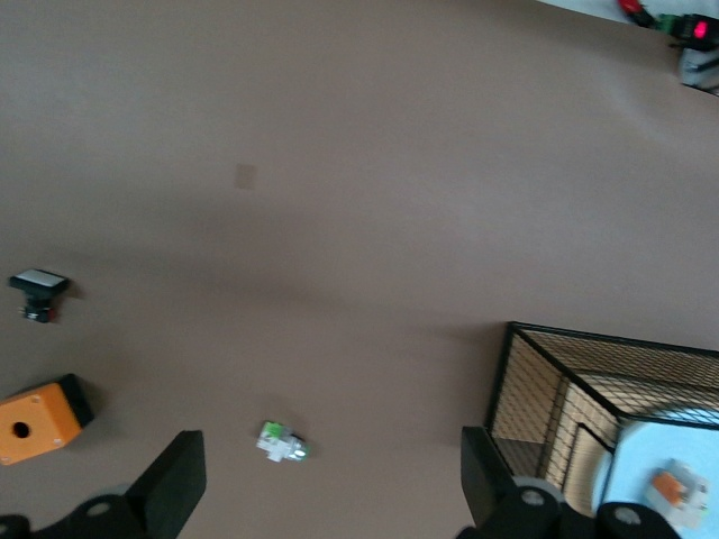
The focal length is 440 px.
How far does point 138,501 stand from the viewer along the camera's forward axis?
112 millimetres

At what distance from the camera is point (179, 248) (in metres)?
0.54

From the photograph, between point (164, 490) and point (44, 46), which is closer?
point (164, 490)

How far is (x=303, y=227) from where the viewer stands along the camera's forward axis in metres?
0.54

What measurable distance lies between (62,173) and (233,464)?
43.4 cm

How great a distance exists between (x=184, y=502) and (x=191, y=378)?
1.573 ft

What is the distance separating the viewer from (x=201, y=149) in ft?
1.71

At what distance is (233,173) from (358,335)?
0.26 metres

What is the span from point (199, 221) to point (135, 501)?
0.47 meters

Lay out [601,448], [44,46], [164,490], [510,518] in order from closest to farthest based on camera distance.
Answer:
[510,518]
[164,490]
[601,448]
[44,46]

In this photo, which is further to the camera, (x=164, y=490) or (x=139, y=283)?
(x=139, y=283)

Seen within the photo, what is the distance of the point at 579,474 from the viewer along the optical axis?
435 mm

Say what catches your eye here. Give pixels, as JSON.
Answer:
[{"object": "wire basket", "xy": [562, 383]}]

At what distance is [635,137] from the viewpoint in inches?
21.00

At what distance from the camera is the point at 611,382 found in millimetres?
422

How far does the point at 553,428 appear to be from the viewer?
43.7 centimetres

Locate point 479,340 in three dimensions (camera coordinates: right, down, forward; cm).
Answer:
(15.4, 8.8, 57.6)

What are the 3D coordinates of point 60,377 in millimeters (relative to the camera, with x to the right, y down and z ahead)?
(-400, 137, 569)
